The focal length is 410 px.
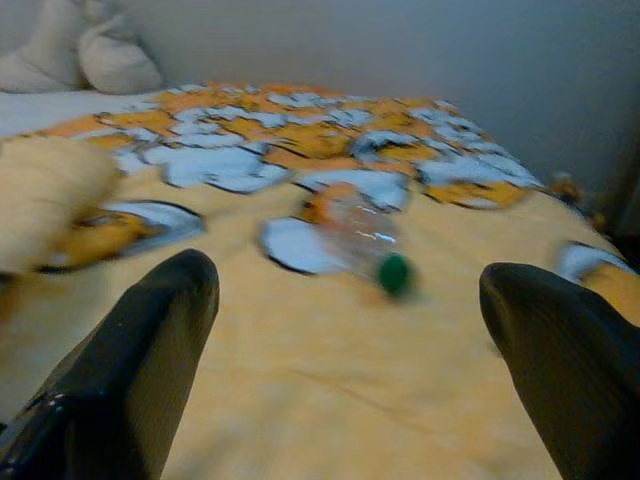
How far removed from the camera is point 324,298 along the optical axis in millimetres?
317

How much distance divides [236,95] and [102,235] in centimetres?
84.1

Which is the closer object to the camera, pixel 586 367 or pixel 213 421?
pixel 586 367

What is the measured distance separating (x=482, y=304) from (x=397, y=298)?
0.707 feet

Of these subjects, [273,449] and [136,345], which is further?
[273,449]

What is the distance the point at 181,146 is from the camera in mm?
677

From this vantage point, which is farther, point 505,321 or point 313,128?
point 313,128

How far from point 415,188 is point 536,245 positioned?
0.170 m

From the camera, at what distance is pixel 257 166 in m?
0.574

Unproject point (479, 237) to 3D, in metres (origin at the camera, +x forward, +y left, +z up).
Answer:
(0.409, -0.161, -0.001)

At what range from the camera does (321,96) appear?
1149mm

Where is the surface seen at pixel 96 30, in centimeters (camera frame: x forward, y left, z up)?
(114.7, 63.9, 58.9)

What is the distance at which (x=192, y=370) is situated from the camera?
87mm

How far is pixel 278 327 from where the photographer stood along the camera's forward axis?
28.9 centimetres

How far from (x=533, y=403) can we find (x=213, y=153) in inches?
21.83

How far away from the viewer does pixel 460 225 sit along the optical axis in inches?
16.96

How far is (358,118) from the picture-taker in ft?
2.992

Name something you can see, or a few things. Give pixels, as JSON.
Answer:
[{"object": "clear plastic bottle", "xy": [362, 240]}]
